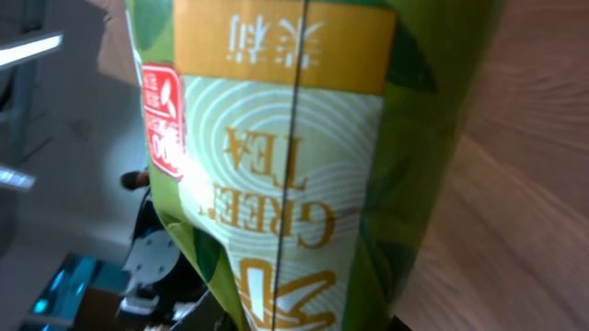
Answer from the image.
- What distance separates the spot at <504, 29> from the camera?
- approximately 49.1 centimetres
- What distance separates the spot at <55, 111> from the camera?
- approximately 297.1 centimetres
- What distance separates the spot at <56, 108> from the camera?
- approximately 296.3 centimetres
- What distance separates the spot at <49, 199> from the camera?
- approximately 316.0 centimetres
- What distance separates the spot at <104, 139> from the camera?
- approximately 313.6 centimetres
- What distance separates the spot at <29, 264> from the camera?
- approximately 319.4 centimetres
